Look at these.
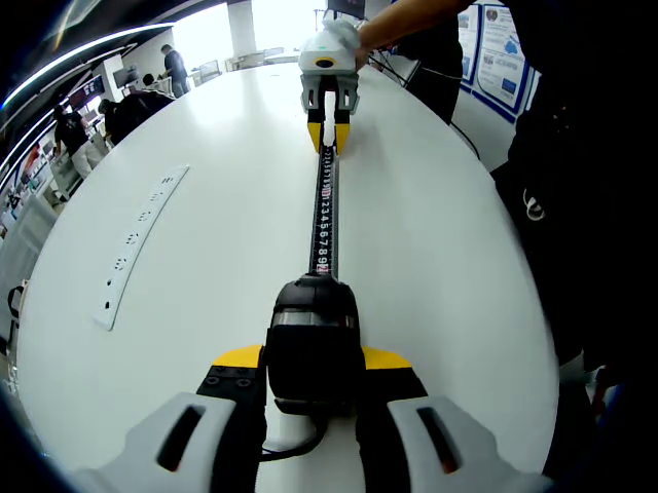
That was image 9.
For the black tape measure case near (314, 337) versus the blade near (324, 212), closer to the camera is the black tape measure case.
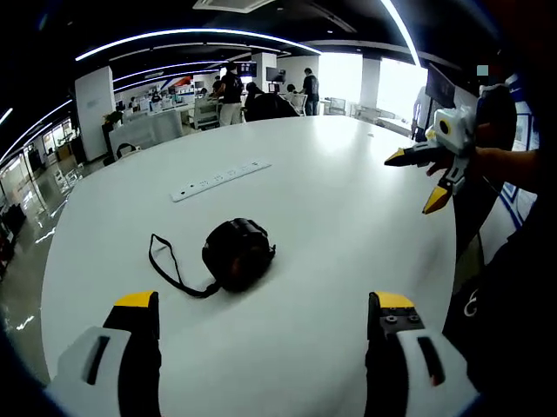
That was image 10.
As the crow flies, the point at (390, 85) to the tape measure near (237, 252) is 595.2 centimetres.
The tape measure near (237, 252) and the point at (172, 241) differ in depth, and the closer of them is the tape measure near (237, 252).
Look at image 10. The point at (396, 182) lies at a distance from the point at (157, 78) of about 739.4 centimetres.
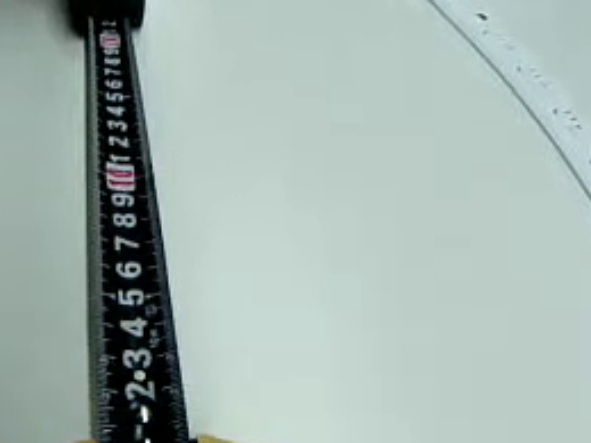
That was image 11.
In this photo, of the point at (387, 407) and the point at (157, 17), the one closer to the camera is the point at (387, 407).
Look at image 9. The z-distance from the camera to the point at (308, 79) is 24.9 centimetres.
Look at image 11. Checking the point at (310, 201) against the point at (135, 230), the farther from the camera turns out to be the point at (310, 201).
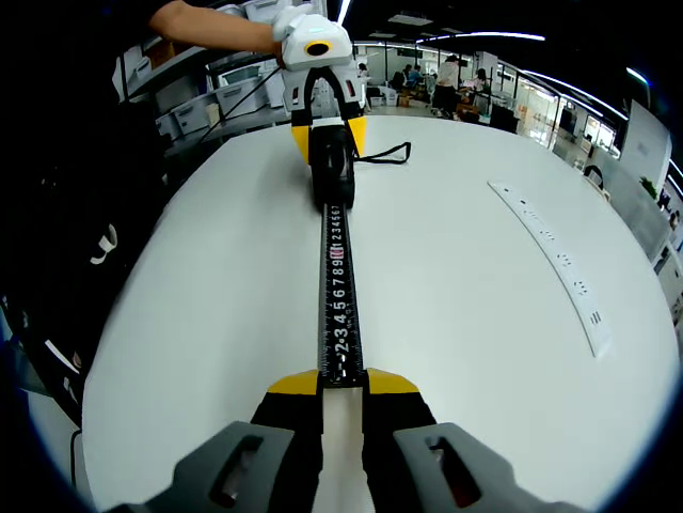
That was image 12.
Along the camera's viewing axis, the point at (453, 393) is 11.8 centimetres out.
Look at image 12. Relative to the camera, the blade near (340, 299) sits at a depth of 15.6 centimetres.
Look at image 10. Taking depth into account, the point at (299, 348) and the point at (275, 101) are 164.3 centimetres apart.
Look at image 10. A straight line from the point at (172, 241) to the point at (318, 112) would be 464.6 centimetres long.
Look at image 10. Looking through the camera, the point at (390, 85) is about 348.5 centimetres away.
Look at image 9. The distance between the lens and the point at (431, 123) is 43.8 centimetres.
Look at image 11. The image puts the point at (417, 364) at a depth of 16.0 centimetres.
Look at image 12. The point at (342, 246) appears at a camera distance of 19.1 centimetres.
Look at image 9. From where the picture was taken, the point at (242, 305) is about 17.8 centimetres away.
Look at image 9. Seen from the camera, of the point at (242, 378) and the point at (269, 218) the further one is the point at (269, 218).
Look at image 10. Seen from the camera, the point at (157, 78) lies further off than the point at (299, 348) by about 407.5 centimetres.
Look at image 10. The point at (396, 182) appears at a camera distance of 51.3 centimetres.
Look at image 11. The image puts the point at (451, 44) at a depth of 30.1 centimetres.
